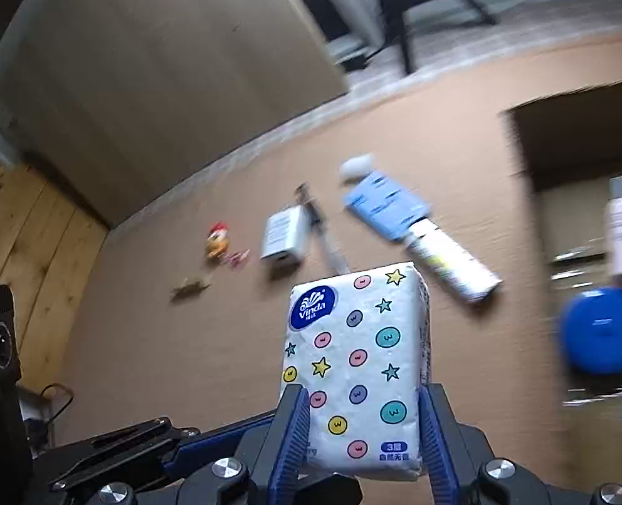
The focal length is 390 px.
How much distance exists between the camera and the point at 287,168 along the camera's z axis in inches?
17.37

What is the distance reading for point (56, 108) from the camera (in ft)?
1.788

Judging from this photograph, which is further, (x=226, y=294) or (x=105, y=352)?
(x=105, y=352)

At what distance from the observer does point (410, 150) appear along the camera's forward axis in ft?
1.115

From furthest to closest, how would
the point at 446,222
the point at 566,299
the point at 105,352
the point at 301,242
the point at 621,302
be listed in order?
the point at 105,352, the point at 301,242, the point at 446,222, the point at 566,299, the point at 621,302

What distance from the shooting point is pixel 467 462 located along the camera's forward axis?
0.240ft

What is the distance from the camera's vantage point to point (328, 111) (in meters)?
0.471

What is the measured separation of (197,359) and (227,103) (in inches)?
13.78

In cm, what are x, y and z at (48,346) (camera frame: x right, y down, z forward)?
(-50.1, 15.7, 59.0)

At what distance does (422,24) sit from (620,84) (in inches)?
15.36

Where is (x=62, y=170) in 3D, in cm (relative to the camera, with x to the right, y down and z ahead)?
(-50.5, -17.8, 65.3)

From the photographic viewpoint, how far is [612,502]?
0.159ft

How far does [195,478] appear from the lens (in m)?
0.072

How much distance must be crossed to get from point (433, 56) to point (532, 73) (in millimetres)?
145

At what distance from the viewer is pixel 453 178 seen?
293 millimetres

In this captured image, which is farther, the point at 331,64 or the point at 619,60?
the point at 331,64

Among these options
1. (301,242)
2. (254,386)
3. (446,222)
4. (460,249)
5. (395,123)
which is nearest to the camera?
(460,249)

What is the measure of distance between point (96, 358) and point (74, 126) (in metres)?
0.399

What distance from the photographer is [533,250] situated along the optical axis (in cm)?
22.1

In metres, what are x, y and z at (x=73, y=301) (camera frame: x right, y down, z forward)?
(-0.475, 0.082, 0.657)

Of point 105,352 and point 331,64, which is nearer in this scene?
point 331,64

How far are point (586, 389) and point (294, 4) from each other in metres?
0.474

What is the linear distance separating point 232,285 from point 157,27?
37.3 cm
